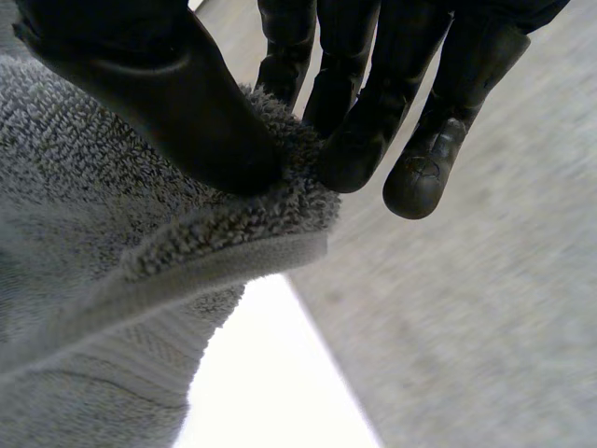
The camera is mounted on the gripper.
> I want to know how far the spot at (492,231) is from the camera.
608 mm
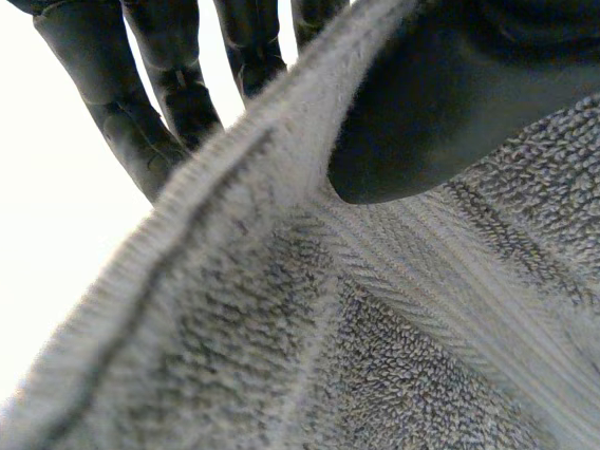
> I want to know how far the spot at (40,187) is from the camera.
600 mm
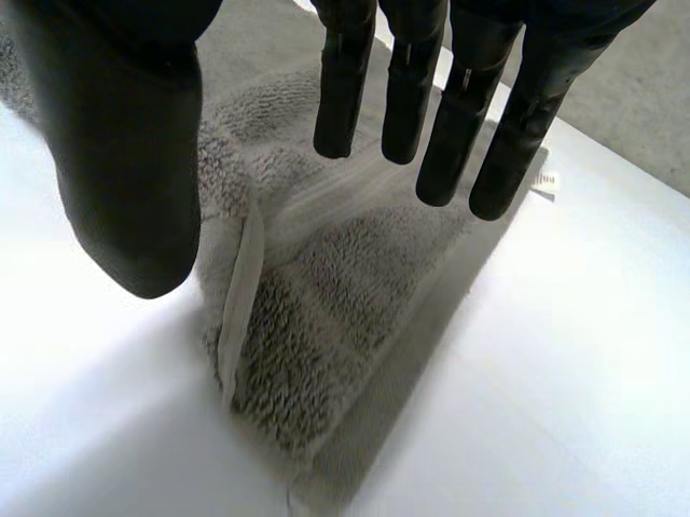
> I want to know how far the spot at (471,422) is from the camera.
186 mm
